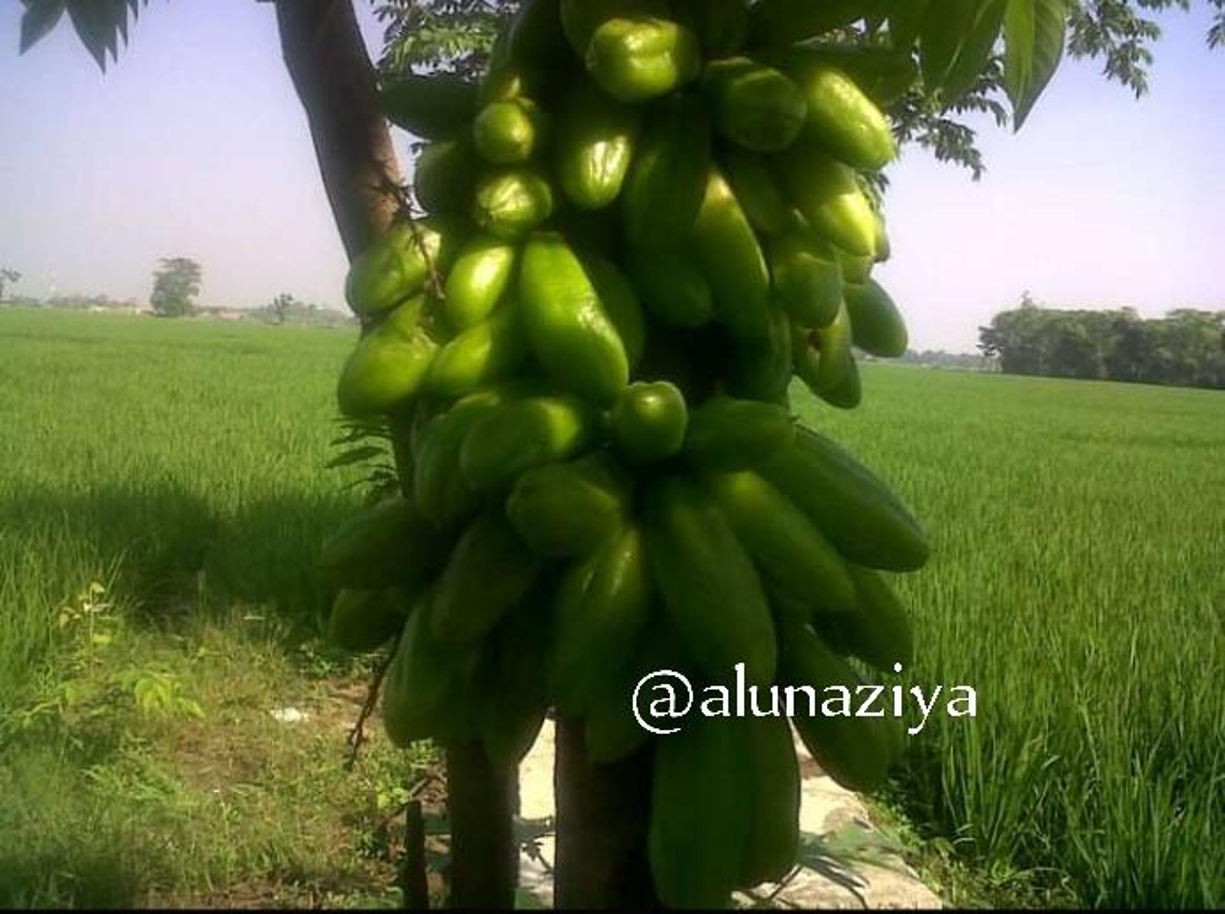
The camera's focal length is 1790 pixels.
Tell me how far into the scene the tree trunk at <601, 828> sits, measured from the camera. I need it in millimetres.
659 millimetres
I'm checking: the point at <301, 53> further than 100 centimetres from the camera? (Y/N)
N
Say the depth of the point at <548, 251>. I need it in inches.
26.8 inches
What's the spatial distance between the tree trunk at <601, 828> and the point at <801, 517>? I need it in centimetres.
13.7 centimetres
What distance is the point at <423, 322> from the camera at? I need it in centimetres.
69.3 centimetres
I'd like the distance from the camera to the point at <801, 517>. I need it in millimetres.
671 millimetres
